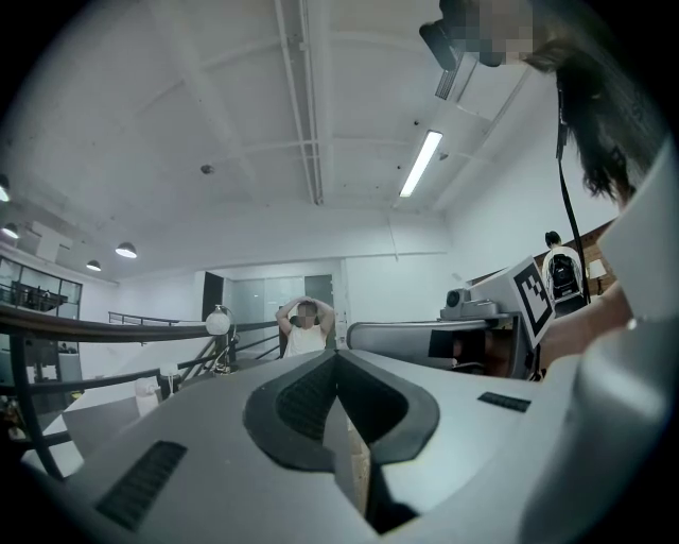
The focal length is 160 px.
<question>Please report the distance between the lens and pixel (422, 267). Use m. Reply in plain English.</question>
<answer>From where the picture was taken, pixel (422, 267) is about 3.25 m away.</answer>
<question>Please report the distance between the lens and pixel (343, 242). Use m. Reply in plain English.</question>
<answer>From where the picture was taken, pixel (343, 242) is about 3.27 m away.</answer>
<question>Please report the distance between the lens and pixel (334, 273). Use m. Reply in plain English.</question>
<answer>From where the picture was taken, pixel (334, 273) is about 5.07 m away.</answer>
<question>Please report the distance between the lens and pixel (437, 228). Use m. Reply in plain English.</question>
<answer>From where the picture was taken, pixel (437, 228) is about 3.43 m away.</answer>
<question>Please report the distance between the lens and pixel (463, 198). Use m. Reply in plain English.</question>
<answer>From where the picture was taken, pixel (463, 198) is about 2.78 m away.</answer>
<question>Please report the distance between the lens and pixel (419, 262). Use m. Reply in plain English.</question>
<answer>From where the picture was taken, pixel (419, 262) is about 3.27 m away.</answer>
